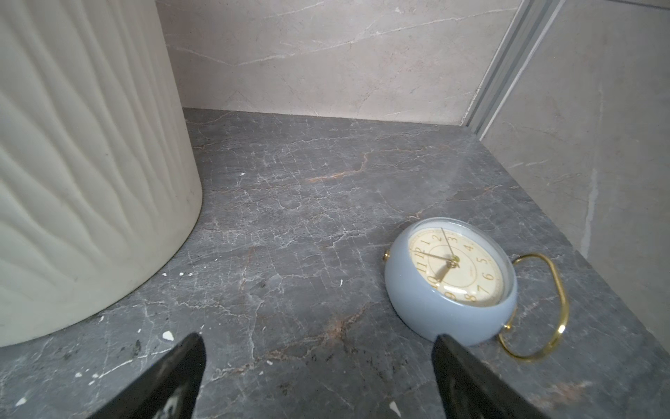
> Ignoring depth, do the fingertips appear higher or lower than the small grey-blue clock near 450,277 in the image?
lower
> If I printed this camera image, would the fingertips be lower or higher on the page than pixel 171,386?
higher
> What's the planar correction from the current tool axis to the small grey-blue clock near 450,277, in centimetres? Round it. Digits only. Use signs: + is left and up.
[-9, -2]
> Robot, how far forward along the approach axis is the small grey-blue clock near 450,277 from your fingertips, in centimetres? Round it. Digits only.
6
